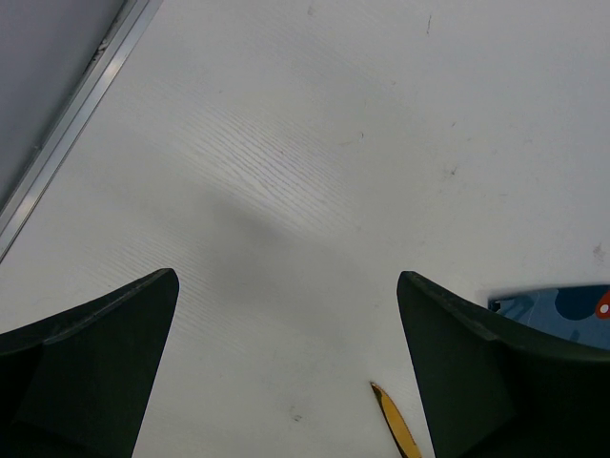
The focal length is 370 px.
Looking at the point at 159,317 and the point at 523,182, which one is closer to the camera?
the point at 159,317

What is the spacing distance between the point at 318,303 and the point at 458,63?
25.3cm

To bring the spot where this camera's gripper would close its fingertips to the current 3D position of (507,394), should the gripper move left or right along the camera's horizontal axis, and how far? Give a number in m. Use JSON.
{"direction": "right", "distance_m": 0.046}

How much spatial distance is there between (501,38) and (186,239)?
0.34m

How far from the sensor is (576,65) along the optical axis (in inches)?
14.03

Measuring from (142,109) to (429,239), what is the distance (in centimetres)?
27.5

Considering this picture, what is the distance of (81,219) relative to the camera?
298 millimetres

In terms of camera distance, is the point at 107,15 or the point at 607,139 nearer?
the point at 107,15

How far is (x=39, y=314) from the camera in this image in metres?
0.30

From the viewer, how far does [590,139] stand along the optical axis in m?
0.37

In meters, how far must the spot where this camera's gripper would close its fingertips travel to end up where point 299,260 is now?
0.18

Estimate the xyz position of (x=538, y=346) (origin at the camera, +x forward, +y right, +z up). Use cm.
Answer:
(7.2, 4.6, -2.2)

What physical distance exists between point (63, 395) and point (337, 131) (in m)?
0.29

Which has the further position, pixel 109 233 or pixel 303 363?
pixel 303 363

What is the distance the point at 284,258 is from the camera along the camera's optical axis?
0.33 m

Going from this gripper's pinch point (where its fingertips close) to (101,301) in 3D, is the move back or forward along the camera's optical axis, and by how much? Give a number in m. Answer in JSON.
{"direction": "back", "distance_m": 0.044}

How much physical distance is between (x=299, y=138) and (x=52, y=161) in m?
0.20

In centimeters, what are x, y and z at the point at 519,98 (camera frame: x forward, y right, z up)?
(35.0, 20.8, 13.0)

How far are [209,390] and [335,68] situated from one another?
0.997 feet

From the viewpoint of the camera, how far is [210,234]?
0.32 metres

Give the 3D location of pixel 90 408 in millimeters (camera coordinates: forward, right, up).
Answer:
(88, -50, -42)

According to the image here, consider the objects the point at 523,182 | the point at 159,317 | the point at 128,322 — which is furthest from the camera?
the point at 523,182

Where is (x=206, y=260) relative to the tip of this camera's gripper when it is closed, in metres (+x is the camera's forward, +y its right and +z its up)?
(0.169, -0.075, -0.005)

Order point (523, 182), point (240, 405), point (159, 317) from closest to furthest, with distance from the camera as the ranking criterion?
point (159, 317) < point (240, 405) < point (523, 182)

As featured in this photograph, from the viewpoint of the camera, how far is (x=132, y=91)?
0.960 feet

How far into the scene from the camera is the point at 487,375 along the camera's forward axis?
0.08m

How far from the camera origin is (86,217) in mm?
298
